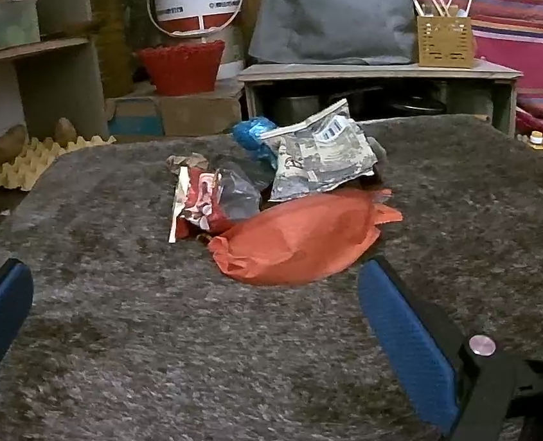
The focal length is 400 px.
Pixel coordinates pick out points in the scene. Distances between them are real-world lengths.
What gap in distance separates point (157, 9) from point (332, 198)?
104.8cm

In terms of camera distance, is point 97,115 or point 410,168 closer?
point 410,168

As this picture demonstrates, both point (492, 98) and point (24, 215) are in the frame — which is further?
point (492, 98)

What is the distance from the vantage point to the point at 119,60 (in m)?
1.024

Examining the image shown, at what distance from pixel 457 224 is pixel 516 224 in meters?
0.066

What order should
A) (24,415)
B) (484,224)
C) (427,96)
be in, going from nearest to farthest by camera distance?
(24,415), (484,224), (427,96)

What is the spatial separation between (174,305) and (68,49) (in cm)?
84.3

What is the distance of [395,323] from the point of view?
98mm

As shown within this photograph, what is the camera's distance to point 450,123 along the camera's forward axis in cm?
62.3

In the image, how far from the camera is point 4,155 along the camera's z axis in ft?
2.450

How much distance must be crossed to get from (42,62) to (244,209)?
0.863 meters

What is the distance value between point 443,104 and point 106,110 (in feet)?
3.056

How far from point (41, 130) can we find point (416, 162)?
945 millimetres

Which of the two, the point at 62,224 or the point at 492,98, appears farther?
the point at 492,98

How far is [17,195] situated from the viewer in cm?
68.4

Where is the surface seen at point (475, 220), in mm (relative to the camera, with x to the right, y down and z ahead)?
(203, 8, 358)

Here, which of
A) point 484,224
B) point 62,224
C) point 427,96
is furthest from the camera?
point 427,96

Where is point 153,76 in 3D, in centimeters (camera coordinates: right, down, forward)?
(-29.8, -37.0, 94.2)

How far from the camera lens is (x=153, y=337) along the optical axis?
0.255 meters

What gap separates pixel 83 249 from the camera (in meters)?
0.354

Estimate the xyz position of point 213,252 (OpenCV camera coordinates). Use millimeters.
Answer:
(-47, 27, 324)

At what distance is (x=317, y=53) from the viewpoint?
1051mm

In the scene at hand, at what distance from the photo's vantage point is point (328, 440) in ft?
0.601
